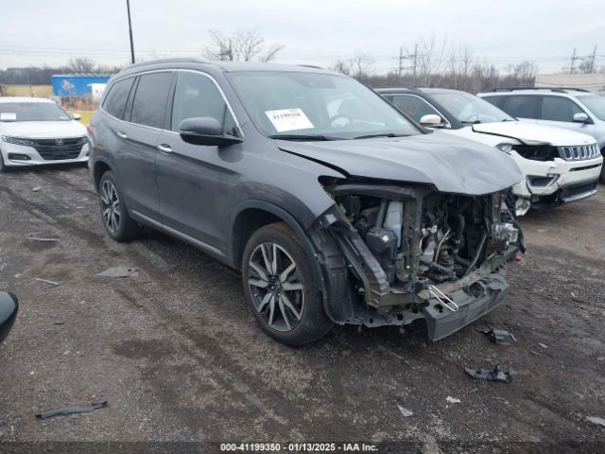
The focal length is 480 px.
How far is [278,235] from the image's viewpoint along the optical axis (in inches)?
128

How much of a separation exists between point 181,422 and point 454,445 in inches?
58.9

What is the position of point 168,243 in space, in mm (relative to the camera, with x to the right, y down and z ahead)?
(-1601, 198, 5762)

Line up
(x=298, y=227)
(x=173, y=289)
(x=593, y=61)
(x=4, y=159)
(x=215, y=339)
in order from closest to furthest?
(x=298, y=227) → (x=215, y=339) → (x=173, y=289) → (x=4, y=159) → (x=593, y=61)

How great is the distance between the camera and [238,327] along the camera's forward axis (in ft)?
12.4

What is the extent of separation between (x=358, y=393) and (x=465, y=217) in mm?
1541

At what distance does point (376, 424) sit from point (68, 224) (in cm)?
545

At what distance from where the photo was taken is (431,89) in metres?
7.89

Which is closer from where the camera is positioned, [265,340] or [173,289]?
[265,340]

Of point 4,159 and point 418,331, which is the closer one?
point 418,331

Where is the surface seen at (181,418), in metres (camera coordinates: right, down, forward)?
(-0.69, 1.09, 2.74)

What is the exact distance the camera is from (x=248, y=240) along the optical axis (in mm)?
3670

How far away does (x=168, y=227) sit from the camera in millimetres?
4523

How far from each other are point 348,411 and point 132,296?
2.40 metres

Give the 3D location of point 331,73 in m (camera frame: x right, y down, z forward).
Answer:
(0.28, -1.51, 4.73)

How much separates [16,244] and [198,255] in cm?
234

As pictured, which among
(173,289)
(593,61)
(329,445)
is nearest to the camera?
(329,445)

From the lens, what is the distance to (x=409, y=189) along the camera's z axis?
9.48 feet

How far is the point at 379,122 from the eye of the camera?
422 cm

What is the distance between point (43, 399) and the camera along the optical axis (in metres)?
2.89

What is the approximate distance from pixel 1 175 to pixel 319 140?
941 cm

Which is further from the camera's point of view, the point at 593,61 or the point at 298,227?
the point at 593,61

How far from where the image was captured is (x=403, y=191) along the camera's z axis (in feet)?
9.41
